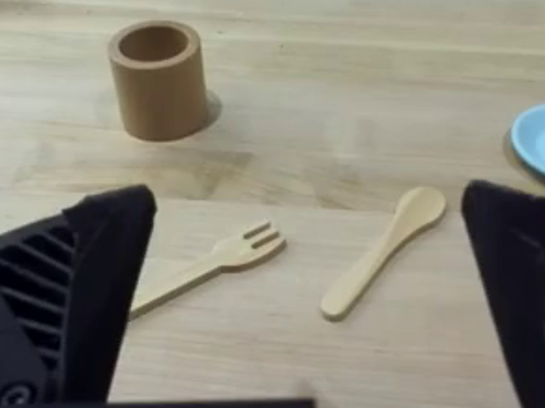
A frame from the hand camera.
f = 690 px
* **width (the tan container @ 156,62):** 2 in
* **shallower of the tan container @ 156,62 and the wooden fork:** the wooden fork
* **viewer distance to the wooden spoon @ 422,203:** 16 in
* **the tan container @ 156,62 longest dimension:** 3 in
